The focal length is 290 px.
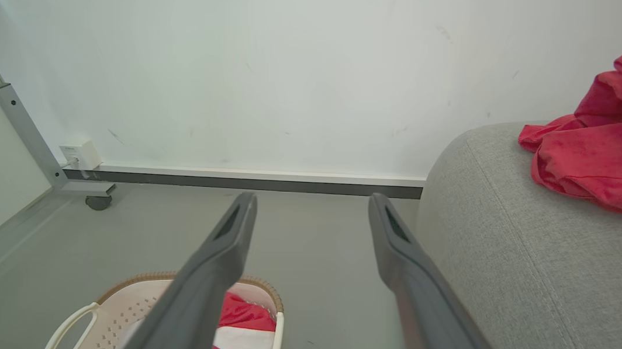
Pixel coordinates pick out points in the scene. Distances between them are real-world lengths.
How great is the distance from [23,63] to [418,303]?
3.756 feet

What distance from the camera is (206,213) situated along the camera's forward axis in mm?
807

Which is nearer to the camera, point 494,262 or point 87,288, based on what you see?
point 494,262

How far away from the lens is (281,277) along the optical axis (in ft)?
2.015

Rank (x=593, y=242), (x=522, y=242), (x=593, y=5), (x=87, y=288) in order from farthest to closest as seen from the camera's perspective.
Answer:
(x=87, y=288)
(x=593, y=5)
(x=522, y=242)
(x=593, y=242)

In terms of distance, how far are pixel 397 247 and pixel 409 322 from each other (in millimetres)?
20

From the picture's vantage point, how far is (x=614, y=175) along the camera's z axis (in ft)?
0.717

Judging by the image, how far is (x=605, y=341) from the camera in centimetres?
16.6

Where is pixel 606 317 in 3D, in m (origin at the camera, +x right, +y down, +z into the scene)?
(0.200, 0.097, 0.174)

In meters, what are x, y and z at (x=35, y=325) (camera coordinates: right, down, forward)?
(-0.560, 0.307, 0.547)

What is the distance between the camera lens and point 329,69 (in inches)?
25.25

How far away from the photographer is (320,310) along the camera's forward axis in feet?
1.790

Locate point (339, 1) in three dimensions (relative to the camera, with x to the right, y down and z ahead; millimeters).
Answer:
(56, -340, 564)

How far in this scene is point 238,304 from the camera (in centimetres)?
42.7

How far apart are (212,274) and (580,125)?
0.365m

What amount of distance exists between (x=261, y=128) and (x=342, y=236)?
1.141ft

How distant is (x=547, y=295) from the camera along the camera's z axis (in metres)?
0.207

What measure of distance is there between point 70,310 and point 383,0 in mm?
891

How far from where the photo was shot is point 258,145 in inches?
31.01

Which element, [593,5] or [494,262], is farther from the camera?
[593,5]

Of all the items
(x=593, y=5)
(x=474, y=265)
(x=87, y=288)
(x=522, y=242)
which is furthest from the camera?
(x=87, y=288)

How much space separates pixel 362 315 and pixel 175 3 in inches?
29.72

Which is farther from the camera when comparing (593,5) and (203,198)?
(203,198)
